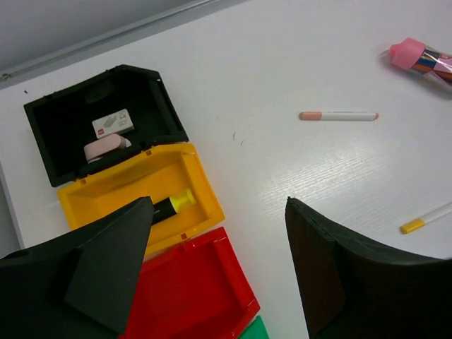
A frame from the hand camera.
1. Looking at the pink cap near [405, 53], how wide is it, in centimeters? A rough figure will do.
around 4cm
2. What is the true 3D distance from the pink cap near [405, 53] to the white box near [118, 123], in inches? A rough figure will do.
around 18in
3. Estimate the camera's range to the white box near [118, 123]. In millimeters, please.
around 415mm
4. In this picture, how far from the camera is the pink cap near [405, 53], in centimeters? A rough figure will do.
around 43cm
